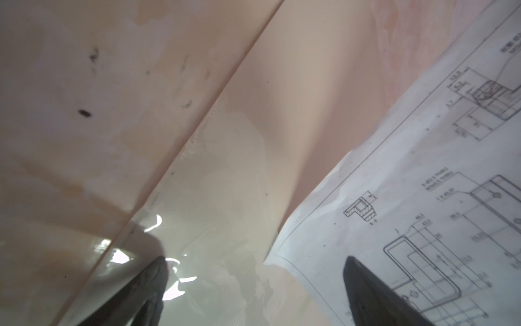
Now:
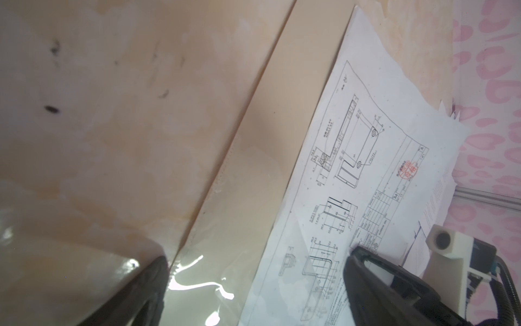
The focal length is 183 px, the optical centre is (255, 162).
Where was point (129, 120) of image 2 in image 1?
[153, 127]
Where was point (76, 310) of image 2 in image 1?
[85, 299]
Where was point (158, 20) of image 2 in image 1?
[190, 35]
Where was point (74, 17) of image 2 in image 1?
[115, 27]
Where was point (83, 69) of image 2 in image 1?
[117, 77]
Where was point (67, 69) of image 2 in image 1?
[102, 75]
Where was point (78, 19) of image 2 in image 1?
[118, 29]
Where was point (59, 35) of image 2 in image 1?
[98, 43]
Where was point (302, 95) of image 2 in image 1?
[308, 112]
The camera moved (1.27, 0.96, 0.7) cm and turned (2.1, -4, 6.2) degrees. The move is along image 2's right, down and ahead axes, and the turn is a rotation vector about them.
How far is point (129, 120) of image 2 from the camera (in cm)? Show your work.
Same point in image 1: (153, 127)
Lens distortion: small
Corrected for the turn = (153, 127) rotated by (-2.1, 4, -6.2) degrees = (167, 145)
Shift in x = 167 - 129 = 38 px
Pixels from centre = 167 - 255 = -88 px
Depth = (focal length * move right - pixels from centre * move ahead) / shift = (183 * 1.27 - (-88) * 0.7) / 38 = (232.41 - (-61.6)) / 38 = 294.01 / 38 = 7.7 cm
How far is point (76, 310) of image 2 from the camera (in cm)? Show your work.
Same point in image 1: (85, 299)
Lens distortion: small, but non-square pixels can throw off triangulation
Depth by eye ~ 7.7 cm
